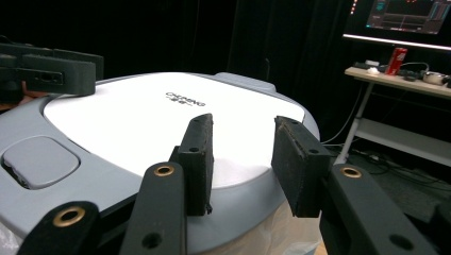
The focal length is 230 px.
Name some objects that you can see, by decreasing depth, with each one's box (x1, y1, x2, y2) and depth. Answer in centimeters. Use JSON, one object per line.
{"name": "white desk", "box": [335, 67, 451, 166], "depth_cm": 145.9}
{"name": "computer monitor", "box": [344, 0, 451, 52], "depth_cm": 133.6}
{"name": "red soda can", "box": [385, 48, 407, 75], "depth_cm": 120.1}

